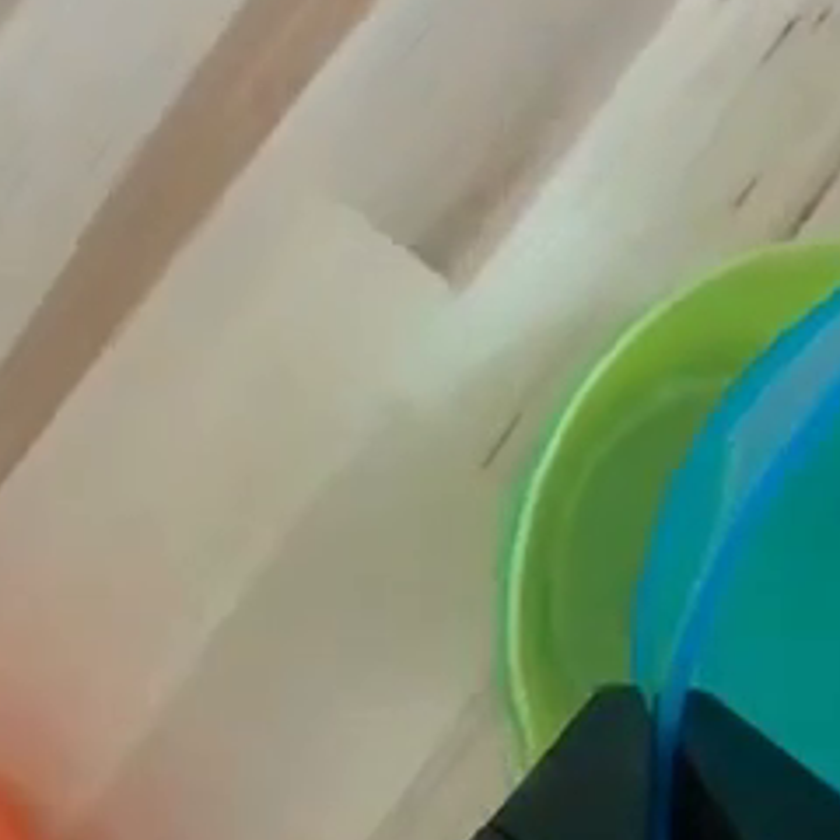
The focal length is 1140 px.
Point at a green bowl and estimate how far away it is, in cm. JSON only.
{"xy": [649, 393], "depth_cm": 21.6}
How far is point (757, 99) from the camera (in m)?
0.220
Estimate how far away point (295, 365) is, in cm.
20.1
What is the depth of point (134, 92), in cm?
19.0
